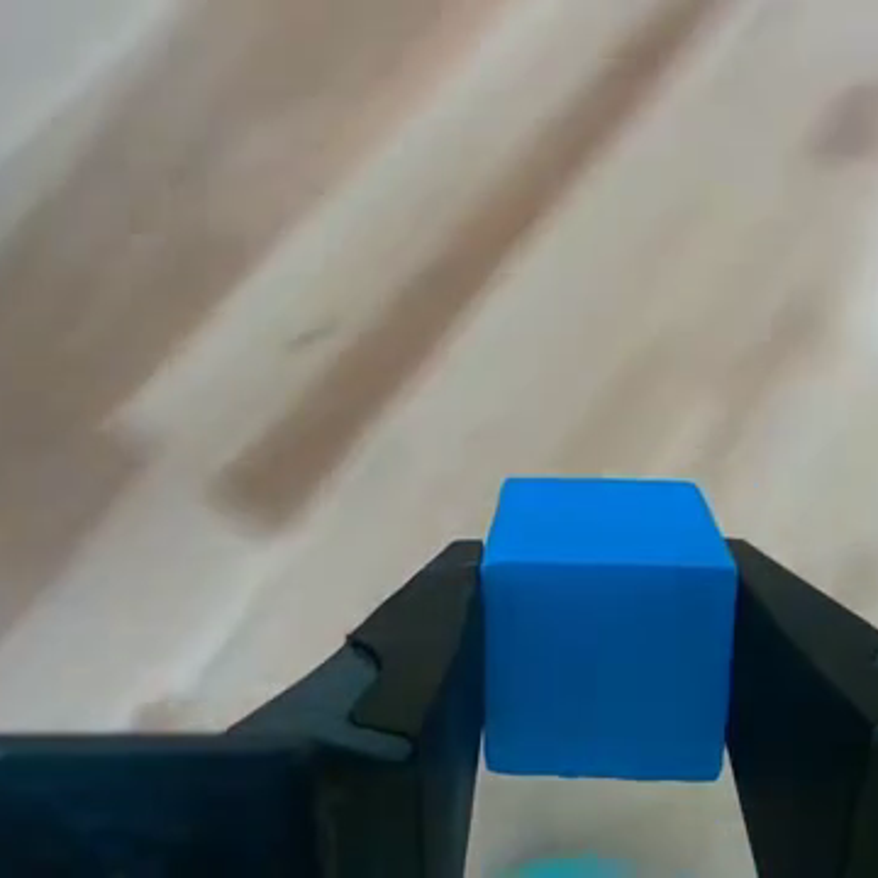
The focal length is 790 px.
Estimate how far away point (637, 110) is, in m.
0.214
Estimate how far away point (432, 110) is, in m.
0.183
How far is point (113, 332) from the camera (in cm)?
15.4
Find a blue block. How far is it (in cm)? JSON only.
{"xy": [610, 625], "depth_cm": 9.0}
